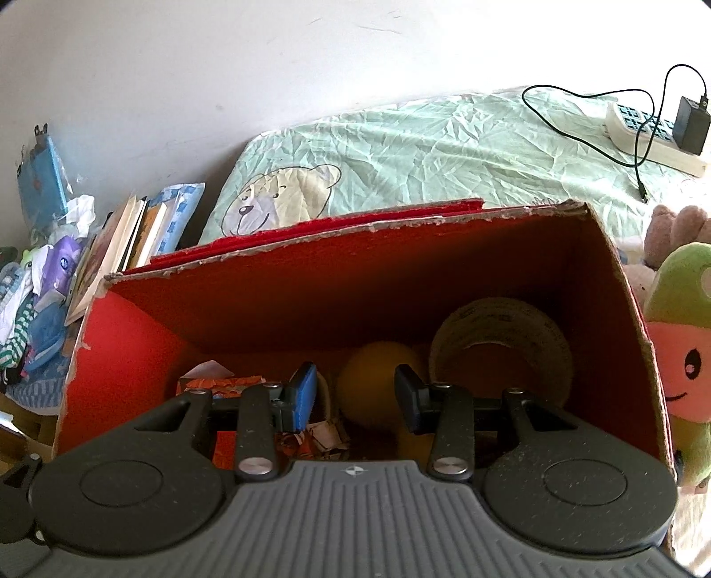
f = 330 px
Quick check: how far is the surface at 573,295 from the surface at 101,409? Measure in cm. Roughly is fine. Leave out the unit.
29
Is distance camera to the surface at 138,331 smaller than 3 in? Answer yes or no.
No
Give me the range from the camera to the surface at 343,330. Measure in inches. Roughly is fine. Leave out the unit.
9
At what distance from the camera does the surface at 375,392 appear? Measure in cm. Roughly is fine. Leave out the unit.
18
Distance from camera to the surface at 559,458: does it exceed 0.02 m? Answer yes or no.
Yes
